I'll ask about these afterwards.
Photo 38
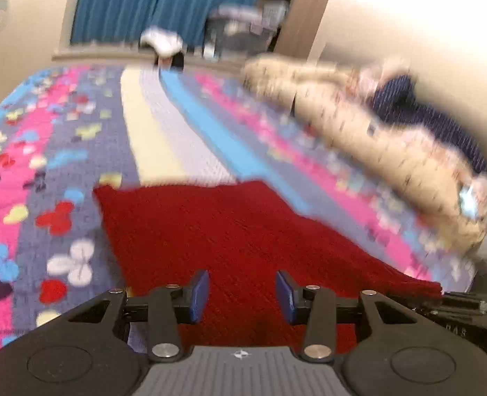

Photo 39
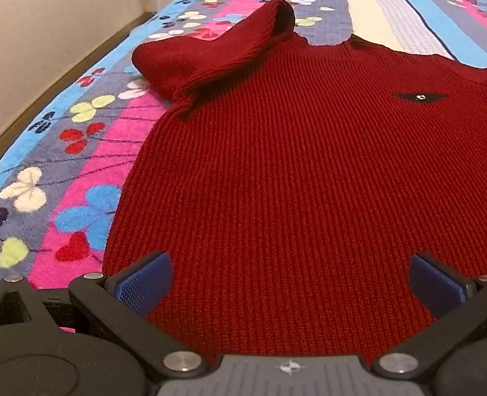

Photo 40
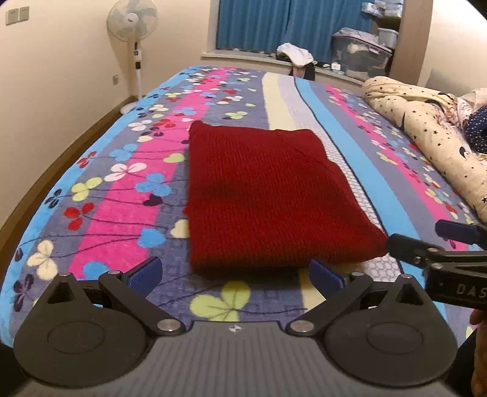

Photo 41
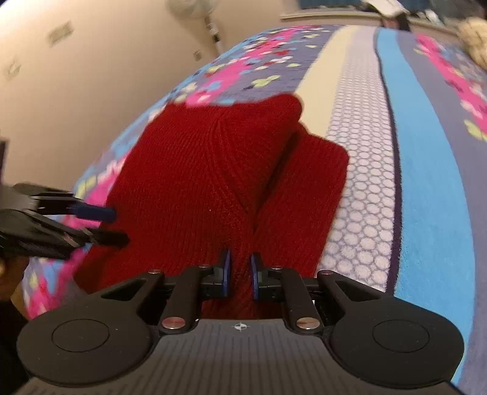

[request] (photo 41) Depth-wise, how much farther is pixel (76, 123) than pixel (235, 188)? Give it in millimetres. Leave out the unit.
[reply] 863
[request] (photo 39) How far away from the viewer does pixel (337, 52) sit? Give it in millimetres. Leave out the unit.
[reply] 549
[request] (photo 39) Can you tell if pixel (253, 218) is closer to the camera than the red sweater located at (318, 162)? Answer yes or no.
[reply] yes
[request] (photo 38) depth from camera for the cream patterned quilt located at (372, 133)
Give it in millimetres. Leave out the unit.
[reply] 868
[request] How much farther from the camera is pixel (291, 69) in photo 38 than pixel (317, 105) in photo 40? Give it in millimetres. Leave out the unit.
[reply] 370
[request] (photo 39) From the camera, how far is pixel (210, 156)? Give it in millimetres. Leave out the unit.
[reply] 349
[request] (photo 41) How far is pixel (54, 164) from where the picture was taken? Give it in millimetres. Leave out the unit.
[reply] 967
